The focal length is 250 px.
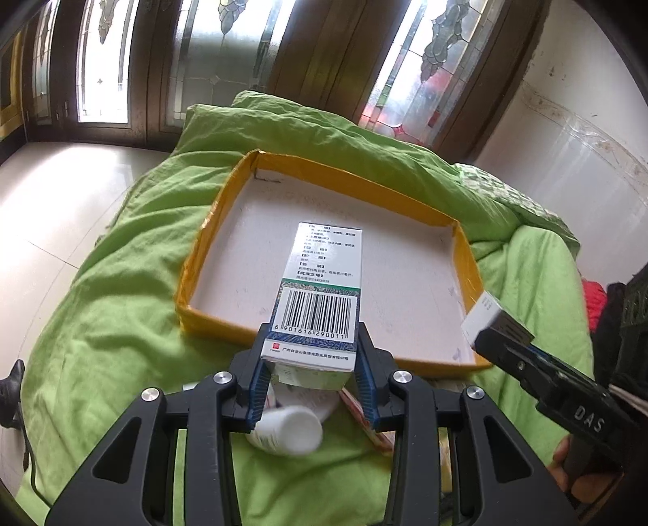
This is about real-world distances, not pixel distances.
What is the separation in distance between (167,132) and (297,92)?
2.299 ft

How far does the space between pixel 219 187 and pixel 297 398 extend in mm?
233

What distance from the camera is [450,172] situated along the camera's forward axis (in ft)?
1.664

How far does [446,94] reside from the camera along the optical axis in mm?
752

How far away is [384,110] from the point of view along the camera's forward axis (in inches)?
34.31

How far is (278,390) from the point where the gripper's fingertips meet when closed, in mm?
69

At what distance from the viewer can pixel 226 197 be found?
0.229 metres

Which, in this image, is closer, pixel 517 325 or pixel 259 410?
pixel 259 410

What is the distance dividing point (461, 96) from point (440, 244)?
2.965ft

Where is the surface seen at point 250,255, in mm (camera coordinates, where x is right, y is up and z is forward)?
(-60, 10, 236)

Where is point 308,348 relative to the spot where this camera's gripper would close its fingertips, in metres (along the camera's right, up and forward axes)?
(-0.001, 0.005, -0.045)

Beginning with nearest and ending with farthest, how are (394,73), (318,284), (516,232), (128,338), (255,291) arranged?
(318,284)
(128,338)
(255,291)
(516,232)
(394,73)

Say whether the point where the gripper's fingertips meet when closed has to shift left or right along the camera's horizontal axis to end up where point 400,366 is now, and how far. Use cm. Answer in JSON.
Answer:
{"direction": "right", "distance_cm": 7.1}

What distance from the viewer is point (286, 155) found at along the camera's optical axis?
0.285 m

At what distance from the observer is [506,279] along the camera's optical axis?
1.055ft

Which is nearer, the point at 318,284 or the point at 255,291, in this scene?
the point at 318,284

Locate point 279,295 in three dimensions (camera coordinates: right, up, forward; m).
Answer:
(-0.013, -0.012, 0.100)

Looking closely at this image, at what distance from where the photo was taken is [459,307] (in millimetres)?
283

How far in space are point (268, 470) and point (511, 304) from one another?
1.216ft

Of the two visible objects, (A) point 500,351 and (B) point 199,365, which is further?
(B) point 199,365

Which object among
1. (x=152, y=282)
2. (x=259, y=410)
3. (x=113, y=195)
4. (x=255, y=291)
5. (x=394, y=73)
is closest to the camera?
(x=259, y=410)

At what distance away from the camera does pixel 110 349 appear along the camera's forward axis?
0.134 m

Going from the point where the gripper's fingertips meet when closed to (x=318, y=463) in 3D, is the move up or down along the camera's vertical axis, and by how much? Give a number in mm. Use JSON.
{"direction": "down", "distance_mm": 112}

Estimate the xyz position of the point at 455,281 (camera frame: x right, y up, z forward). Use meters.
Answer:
(0.198, -0.021, 0.303)

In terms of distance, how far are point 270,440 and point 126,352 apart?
11.8cm

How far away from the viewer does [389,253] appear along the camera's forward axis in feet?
0.975

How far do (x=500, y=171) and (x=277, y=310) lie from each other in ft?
4.060
